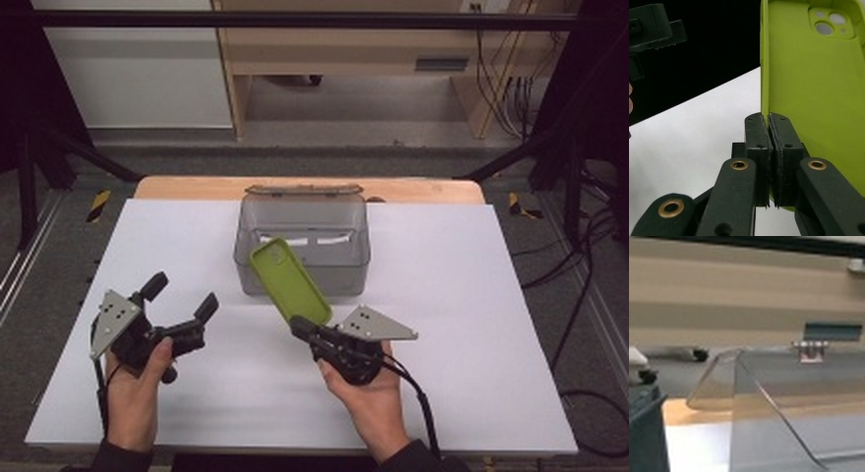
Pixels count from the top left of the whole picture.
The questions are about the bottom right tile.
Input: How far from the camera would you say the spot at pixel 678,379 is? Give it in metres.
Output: About 2.109 metres.
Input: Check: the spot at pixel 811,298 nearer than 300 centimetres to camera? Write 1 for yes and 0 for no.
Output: 1
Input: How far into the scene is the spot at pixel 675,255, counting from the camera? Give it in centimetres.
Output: Depth: 144.8 centimetres.
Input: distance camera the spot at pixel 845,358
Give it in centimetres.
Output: Roughly 38.5 centimetres.
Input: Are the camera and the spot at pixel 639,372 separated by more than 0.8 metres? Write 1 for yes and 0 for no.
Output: 1
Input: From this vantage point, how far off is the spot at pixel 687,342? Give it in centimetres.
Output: Depth: 157.2 centimetres.
